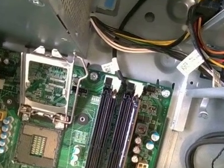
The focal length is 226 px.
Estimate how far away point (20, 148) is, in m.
0.225
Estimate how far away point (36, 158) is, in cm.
22.5
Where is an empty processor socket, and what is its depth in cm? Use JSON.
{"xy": [38, 143], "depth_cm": 22.5}
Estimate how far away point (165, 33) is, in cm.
22.5
